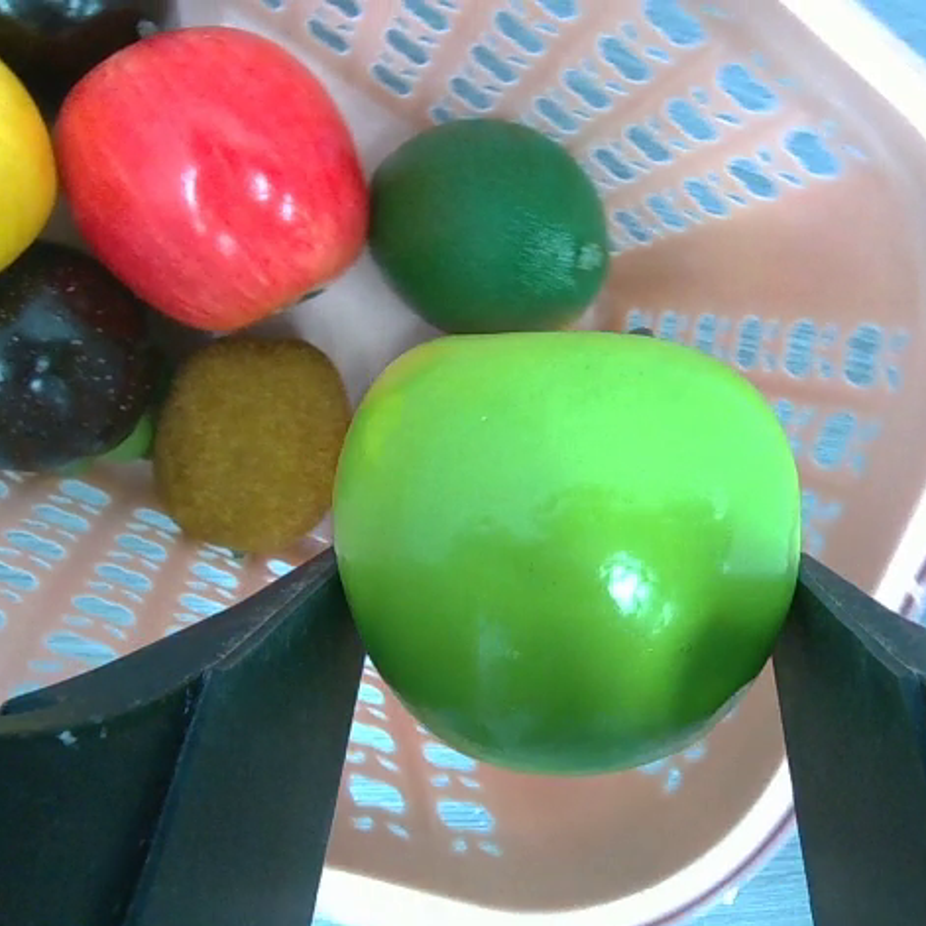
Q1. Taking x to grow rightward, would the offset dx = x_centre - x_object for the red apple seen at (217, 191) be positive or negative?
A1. positive

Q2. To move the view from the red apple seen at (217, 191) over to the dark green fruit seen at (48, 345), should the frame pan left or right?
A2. left

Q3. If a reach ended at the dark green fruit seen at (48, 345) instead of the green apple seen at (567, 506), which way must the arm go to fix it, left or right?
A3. right

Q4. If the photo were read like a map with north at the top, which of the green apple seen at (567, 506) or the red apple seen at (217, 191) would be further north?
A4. the red apple

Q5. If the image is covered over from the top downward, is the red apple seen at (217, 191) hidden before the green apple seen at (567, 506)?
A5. yes

